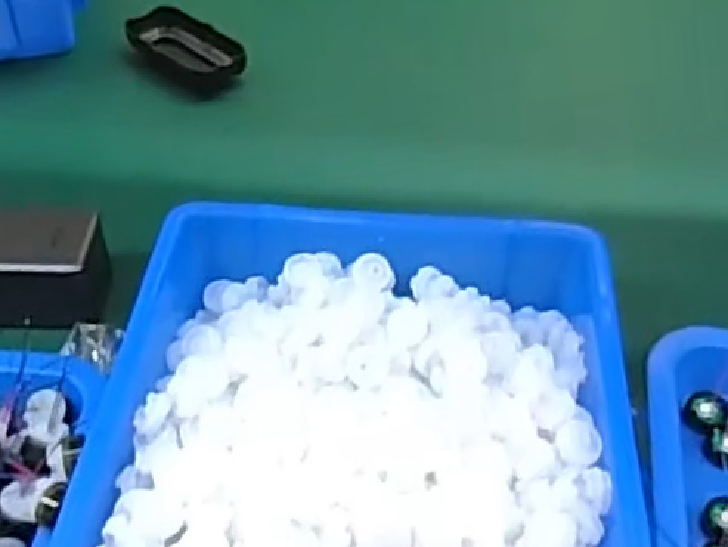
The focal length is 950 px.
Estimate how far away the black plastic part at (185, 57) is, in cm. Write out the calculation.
Edge pixels: (126, 21), (241, 78)
True size ~ 10.4 cm
Size in the image = sqrt((241 - 126)**2 + (78 - 21)**2) = 128 px
Distance = focal length * true size / size in the image = 950 * 10.4 / 128 = 77.2 cm
